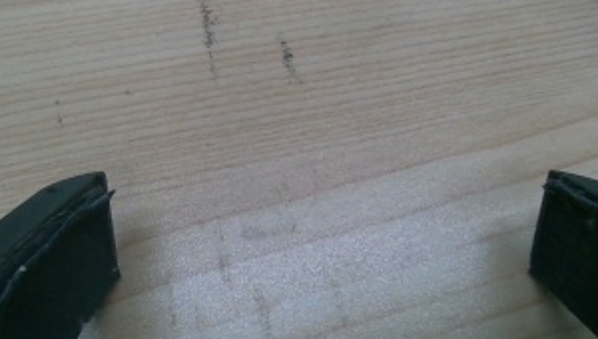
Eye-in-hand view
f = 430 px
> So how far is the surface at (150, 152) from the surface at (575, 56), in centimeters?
12.2 cm
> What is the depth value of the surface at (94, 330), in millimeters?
90 mm
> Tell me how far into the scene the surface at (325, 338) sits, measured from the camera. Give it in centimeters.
9.1 cm
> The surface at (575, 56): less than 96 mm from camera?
No
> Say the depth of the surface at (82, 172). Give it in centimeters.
10.6 cm
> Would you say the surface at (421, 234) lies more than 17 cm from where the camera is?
No
